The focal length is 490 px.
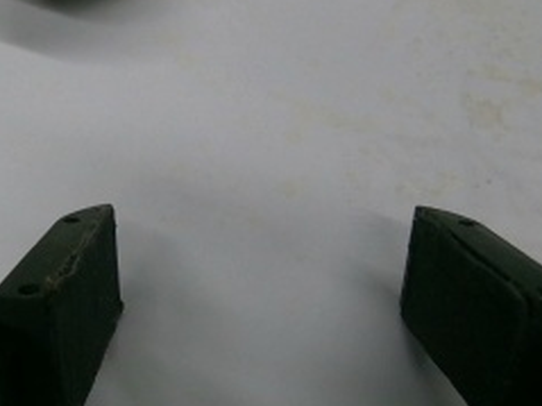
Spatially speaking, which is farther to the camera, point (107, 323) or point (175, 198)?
point (175, 198)

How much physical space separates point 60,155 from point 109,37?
0.146 feet

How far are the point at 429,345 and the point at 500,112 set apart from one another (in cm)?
9.2

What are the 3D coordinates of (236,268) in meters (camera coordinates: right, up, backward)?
(-0.009, -0.017, -0.126)

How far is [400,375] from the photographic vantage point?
117 millimetres

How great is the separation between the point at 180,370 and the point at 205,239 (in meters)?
0.034

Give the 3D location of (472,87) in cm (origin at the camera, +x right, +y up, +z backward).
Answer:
(6.1, 3.5, -15.9)

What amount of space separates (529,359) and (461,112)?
0.099m

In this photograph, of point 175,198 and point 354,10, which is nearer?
point 175,198

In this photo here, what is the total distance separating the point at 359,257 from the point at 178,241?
0.048m

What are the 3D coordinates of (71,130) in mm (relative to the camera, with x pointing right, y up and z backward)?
(-59, 21, -140)

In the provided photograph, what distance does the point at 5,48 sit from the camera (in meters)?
0.150

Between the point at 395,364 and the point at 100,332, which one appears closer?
the point at 100,332

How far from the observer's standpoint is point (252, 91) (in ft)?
0.498

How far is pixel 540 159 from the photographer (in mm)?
150

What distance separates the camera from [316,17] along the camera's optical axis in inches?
6.53

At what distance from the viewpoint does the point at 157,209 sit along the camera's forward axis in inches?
5.18

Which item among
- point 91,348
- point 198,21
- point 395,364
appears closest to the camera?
point 91,348

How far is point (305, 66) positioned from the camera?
15.7 centimetres

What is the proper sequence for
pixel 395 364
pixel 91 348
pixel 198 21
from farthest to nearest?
pixel 198 21
pixel 395 364
pixel 91 348

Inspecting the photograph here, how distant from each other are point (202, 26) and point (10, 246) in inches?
3.57

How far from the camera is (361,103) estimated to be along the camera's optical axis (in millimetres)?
153

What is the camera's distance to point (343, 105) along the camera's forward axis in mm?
152
